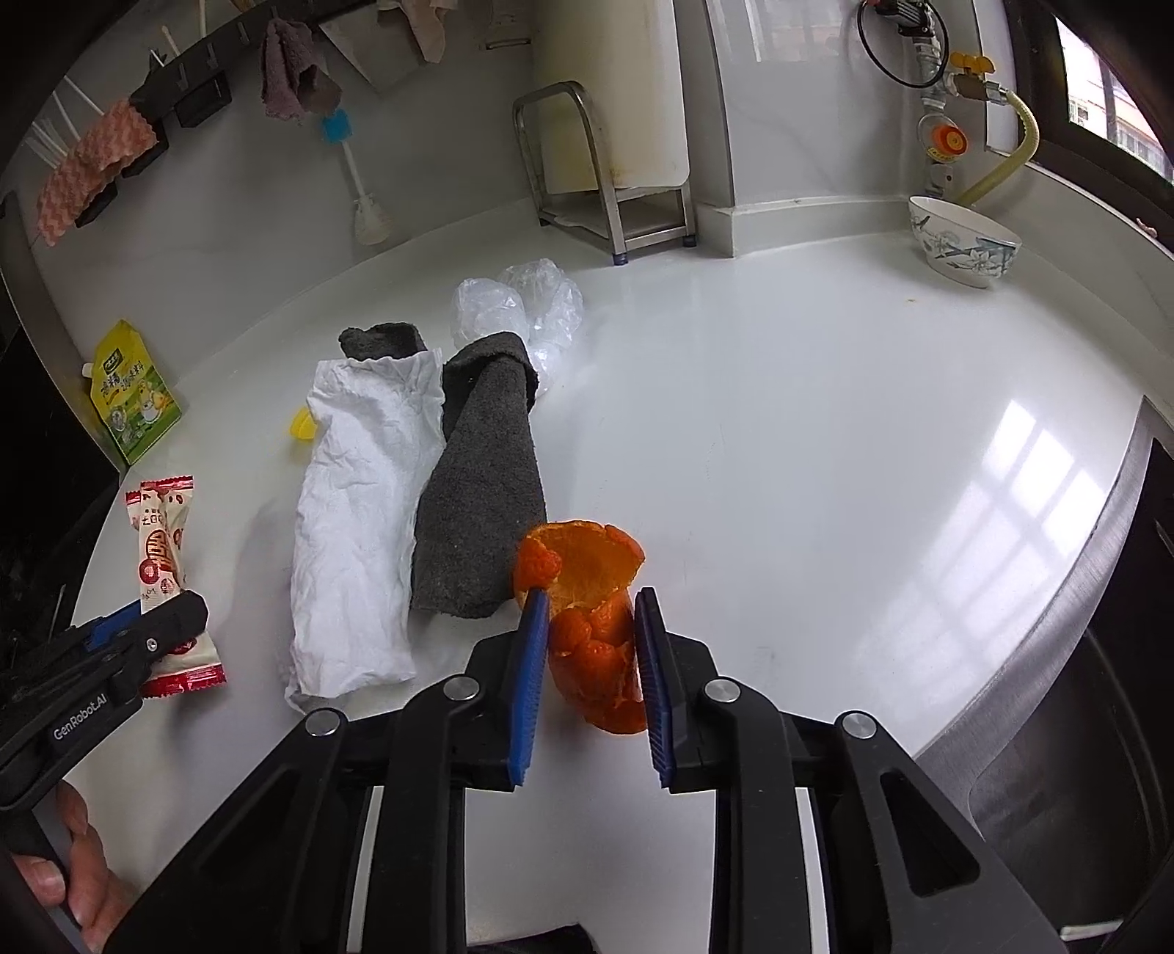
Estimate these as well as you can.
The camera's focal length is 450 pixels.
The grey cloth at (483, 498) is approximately 3.9 cm in width.
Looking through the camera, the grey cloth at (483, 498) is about 15.4 cm away.
